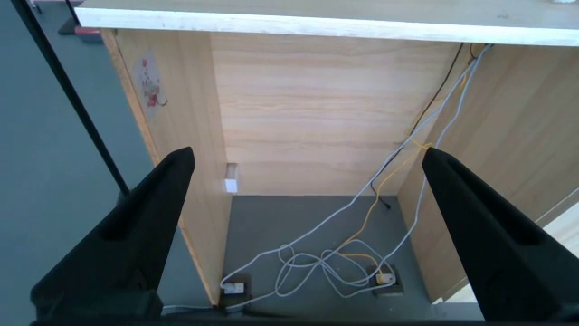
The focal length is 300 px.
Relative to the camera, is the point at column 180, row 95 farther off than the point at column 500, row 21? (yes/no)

yes

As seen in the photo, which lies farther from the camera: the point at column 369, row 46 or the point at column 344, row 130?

the point at column 344, row 130

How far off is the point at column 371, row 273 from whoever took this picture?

~1175 mm

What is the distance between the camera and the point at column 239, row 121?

~1039 mm

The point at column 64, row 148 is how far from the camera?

~1421 mm

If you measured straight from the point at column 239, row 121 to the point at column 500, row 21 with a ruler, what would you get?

~815 mm

